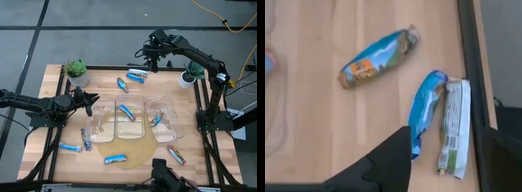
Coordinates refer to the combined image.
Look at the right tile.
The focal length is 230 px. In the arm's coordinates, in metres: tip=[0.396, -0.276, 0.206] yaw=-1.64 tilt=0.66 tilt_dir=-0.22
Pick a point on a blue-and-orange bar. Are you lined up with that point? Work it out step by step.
Blue-and-orange bar: at (377, 56)
Going straight down, the gripper lands at: (415, 162)
Gap right in the picture ≈ -0.056 m
Gap up in the picture ≈ 0.142 m
Picture right, in the arm's axes = (cos(yaw), sin(yaw)) = (cos(-1.64), sin(-1.64)) = (-0.069, -0.998)
Picture up, in the arm's axes = (-sin(yaw), cos(yaw)) = (0.998, -0.069)
Move = gap right × picture right + gap up × picture up = -0.056 × (-0.069, -0.998) + 0.142 × (0.998, -0.069) = (0.146, 0.046) m
New position = tip + move = (0.396, -0.276) + (0.146, 0.046) = (0.542, -0.230) m
Length of the move = √(0.146² + 0.046²) = 0.153 m
Lined up (within 0.02 m)? 0.153 ≥ 0.02, so no
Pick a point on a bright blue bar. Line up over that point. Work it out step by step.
Bright blue bar: at (426, 112)
Going straight down, the gripper lands at: (415, 162)
Gap right in the picture ≈ 0.012 m
Gap up in the picture ≈ 0.062 m
Picture right, in the arm's axes = (cos(yaw), sin(yaw)) = (cos(-1.64), sin(-1.64)) = (-0.069, -0.998)
Picture up, in the arm's axes = (-sin(yaw), cos(yaw)) = (0.998, -0.069)
Move = gap right × picture right + gap up × picture up = 0.012 × (-0.069, -0.998) + 0.062 × (0.998, -0.069) = (0.061, -0.016) m
New position = tip + move = (0.396, -0.276) + (0.061, -0.016) = (0.457, -0.292) m
Length of the move = √(0.061² + (-0.016)²) = 0.063 m
Lined up before the move (within 0.02 m)? 0.063 ≥ 0.02, so no
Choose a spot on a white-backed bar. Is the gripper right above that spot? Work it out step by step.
White-backed bar: at (454, 126)
Going straight down, the gripper lands at: (415, 162)
Gap right in the picture ≈ 0.049 m
Gap up in the picture ≈ 0.045 m
Picture right, in the arm's axes = (cos(yaw), sin(yaw)) = (cos(-1.64), sin(-1.64)) = (-0.069, -0.998)
Picture up, in the arm's axes = (-sin(yaw), cos(yaw)) = (0.998, -0.069)
Move = gap right × picture right + gap up × picture up = 0.049 × (-0.069, -0.998) + 0.045 × (0.998, -0.069) = (0.042, -0.052) m
New position = tip + move = (0.396, -0.276) + (0.042, -0.052) = (0.438, -0.328) m
Length of the move = √(0.042² + (-0.052)²) = 0.067 m
Lined up (within 0.02 m)? 0.067 ≥ 0.02, so no
